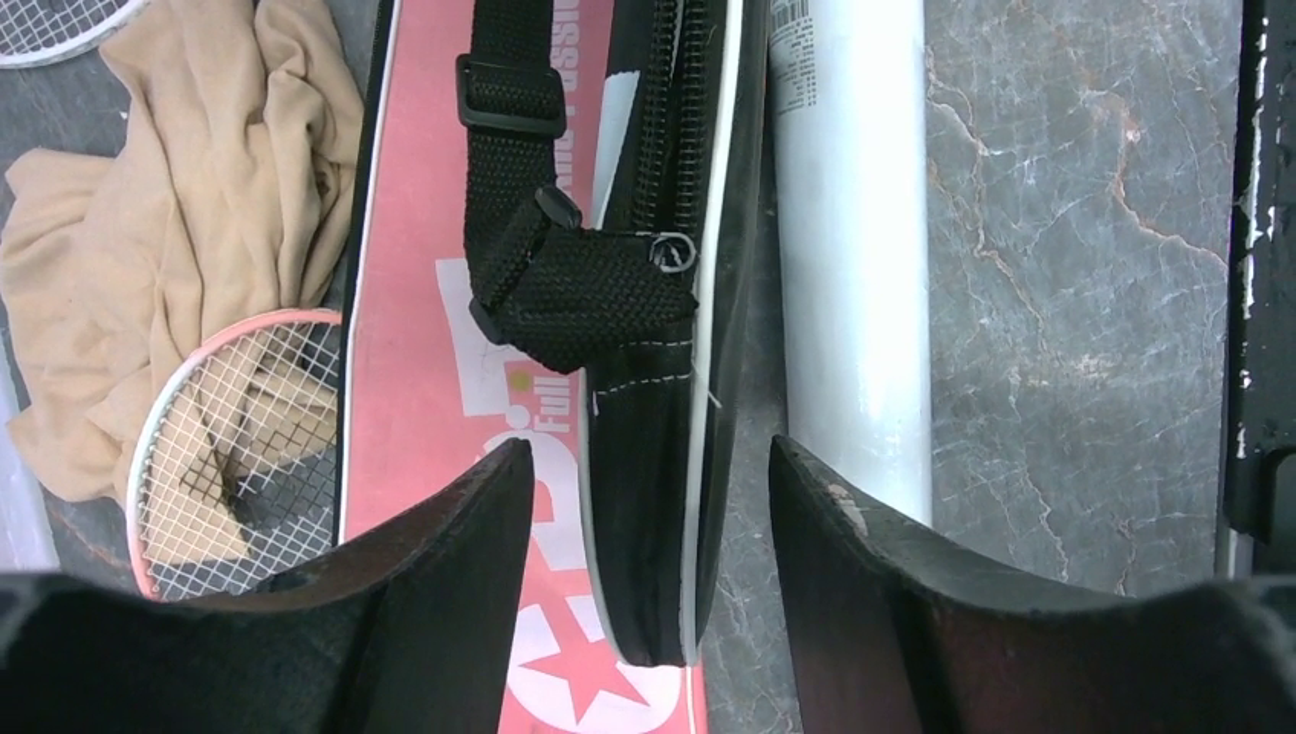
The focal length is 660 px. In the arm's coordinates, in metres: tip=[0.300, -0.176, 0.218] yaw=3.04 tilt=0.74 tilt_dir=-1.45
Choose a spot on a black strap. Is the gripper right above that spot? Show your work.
Black strap: pixel (573, 294)
Where the gripper would land: (649, 451)
Gap right in the picture ≈ -0.006 m
Gap up in the picture ≈ 0.037 m
Picture right, in the arm's axes = (cos(yaw), sin(yaw)) = (cos(3.04), sin(3.04)) = (-0.995, 0.101)
Picture up, in the arm's axes = (-sin(yaw), cos(yaw)) = (-0.101, -0.995)
Move = gap right × picture right + gap up × picture up = -0.006 × (-0.995, 0.101) + 0.037 × (-0.101, -0.995) = (0.002, -0.037) m
Target = tip + move = (0.300, -0.176) + (0.002, -0.037) = (0.302, -0.213) m
Distance to move = √(0.002² + (-0.037)²) = 0.037 m
Lined up (within 0.02 m)? 0.037 ≥ 0.02, so no
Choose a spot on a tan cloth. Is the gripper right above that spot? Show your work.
Tan cloth: pixel (168, 240)
Where the gripper would land: (649, 451)
Gap right in the picture ≈ -0.283 m
Gap up in the picture ≈ 0.053 m
Picture right, in the arm's axes = (cos(yaw), sin(yaw)) = (cos(3.04), sin(3.04)) = (-0.995, 0.101)
Picture up, in the arm's axes = (-sin(yaw), cos(yaw)) = (-0.101, -0.995)
Move = gap right × picture right + gap up × picture up = -0.283 × (-0.995, 0.101) + 0.053 × (-0.101, -0.995) = (0.276, -0.081) m
Target = tip + move = (0.300, -0.176) + (0.276, -0.081) = (0.576, -0.257) m
Distance to move = √(0.276² + (-0.081)²) = 0.288 m
Lined up (within 0.02 m)? 0.288 ≥ 0.02, so no
